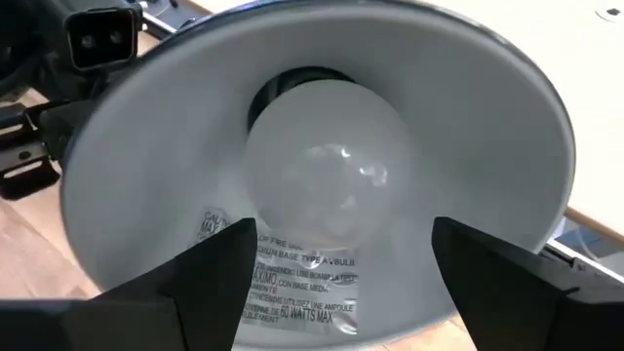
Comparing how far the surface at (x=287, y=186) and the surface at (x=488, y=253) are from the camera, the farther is the surface at (x=287, y=186).
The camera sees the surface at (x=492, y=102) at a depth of 9 centimetres.
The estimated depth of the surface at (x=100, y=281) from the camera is 9 centimetres.
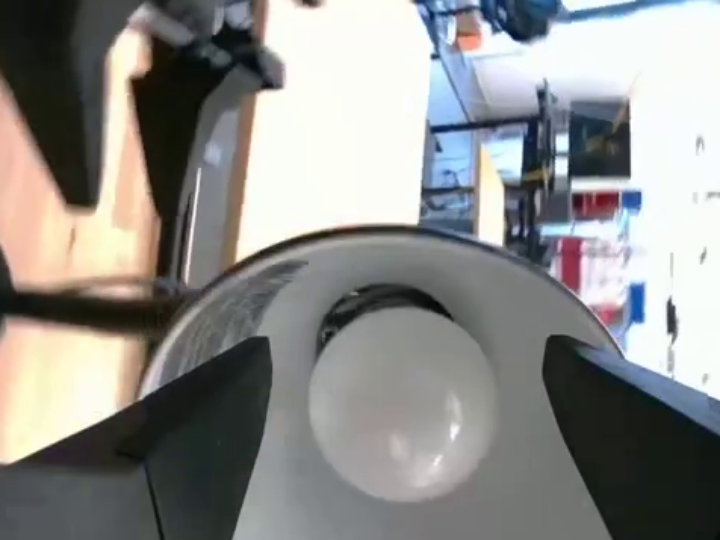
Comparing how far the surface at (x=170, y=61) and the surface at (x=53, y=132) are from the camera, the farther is the surface at (x=170, y=61).
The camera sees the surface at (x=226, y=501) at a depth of 8 centimetres.
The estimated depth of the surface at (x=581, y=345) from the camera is 10 centimetres.
